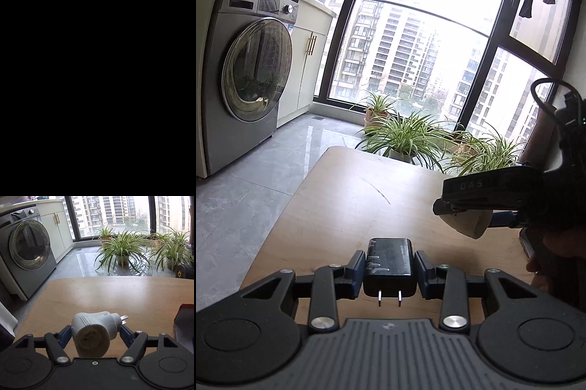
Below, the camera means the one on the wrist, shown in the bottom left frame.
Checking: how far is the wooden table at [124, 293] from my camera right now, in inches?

Looks like 10.0 inches.

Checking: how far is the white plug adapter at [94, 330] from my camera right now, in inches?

Looks like 4.1 inches.

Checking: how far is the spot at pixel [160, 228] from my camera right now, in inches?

Looks like 48.6 inches.

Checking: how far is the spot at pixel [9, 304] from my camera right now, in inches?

Looks like 32.4 inches.

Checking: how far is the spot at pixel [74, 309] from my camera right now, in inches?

Looks like 9.6 inches.

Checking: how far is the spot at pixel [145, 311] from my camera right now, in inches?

Looks like 8.2 inches.

